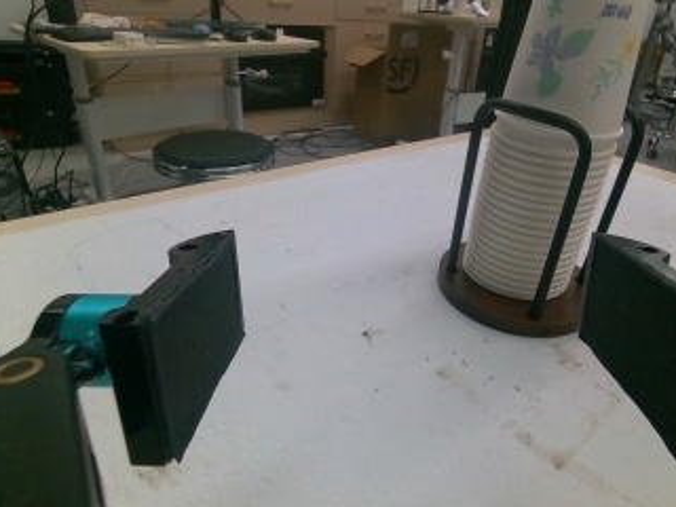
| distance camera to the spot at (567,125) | 22 centimeters |
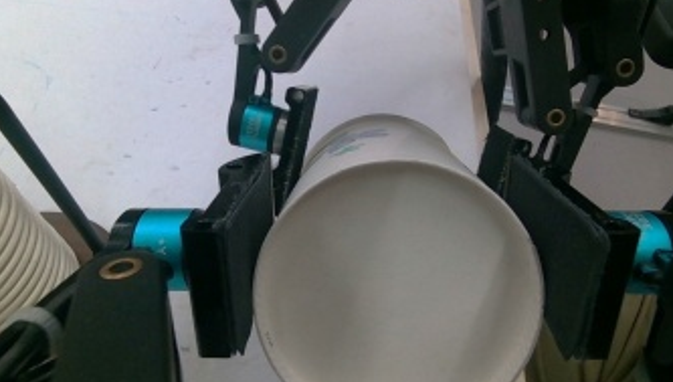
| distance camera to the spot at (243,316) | 8 centimeters |
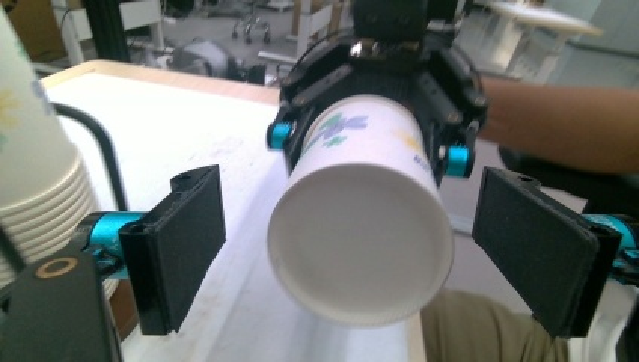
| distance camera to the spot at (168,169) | 35 centimeters |
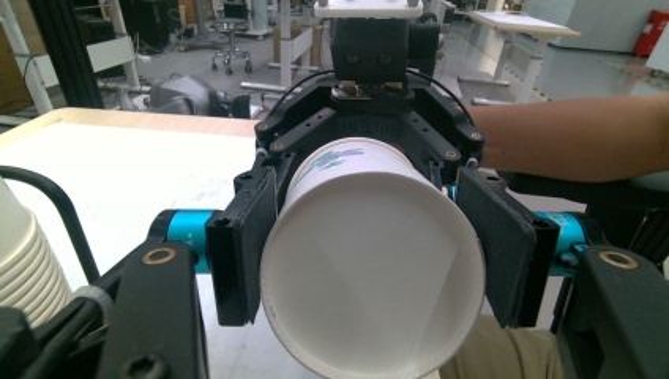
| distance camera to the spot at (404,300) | 8 centimeters |
